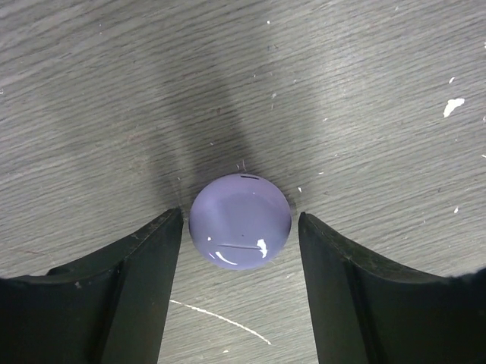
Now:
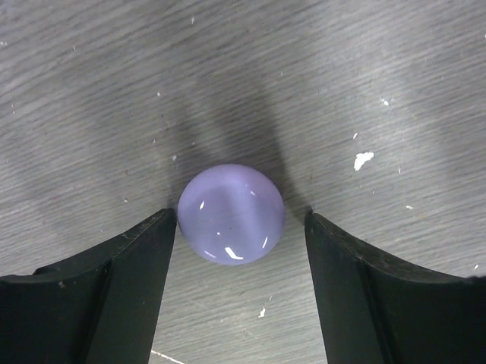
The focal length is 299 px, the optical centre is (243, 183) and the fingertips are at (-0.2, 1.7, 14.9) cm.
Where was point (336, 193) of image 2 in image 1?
[422, 140]
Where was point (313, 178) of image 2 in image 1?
[403, 124]
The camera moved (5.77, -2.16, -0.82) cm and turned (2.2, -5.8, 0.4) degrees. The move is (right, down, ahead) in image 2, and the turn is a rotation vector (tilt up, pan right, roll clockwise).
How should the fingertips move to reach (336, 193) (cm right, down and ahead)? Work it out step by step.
Same point in image 1: (422, 140)
Lens distortion: small
With the camera's turn undone = (422, 140) rotated by (-2.2, 5.8, -0.4) degrees = (465, 148)
Shift in x = 465 - 336 = 129 px
Pixels from centre = 465 - 243 = 222 px
Depth = (focal length × move right - pixels from centre × move ahead) / shift = (299 × 5.77 - 222 × (-0.82)) / 129 = (1725.23 - (-182.04)) / 129 = 1907.27 / 129 = 14.8 cm
Right of the camera = (x - centre x) × depth / focal length = (336 - 243) × 14.8 / 299 = 4.6 cm
Down from the camera = (y - centre y) × depth / focal length = (193 - 183) × 14.8 / 299 = 0.5 cm
Offset = (right, down, depth) - fingertips = (4.6, 0.5, 14.8) - (-0.2, 1.7, 14.9) = (4.8, -1.2, -0.1) cm
Is that point where the fingertips would close? maybe
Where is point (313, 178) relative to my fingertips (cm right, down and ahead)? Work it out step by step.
Same point in image 1: (403, 124)
Lens distortion: small
With the camera's turn undone = (403, 124) rotated by (-2.2, 5.8, -0.4) degrees = (443, 131)
Shift in x = 443 - 313 = 130 px
Pixels from centre = 443 - 243 = 200 px
Depth = (focal length × move right - pixels from centre × move ahead) / shift = (299 × 5.77 - 200 × (-0.82)) / 130 = (1725.23 - (-164)) / 130 = 1889.23 / 130 = 14.5 cm
Right of the camera = (x - centre x) × depth / focal length = (313 - 243) × 14.5 / 299 = 3.4 cm
Down from the camera = (y - centre y) × depth / focal length = (178 - 183) × 14.5 / 299 = -0.2 cm
Offset = (right, down, depth) - fingertips = (3.4, -0.2, 14.5) - (-0.2, 1.7, 14.9) = (3.6, -1.9, -0.4) cm
Is that point where the fingertips would close? maybe
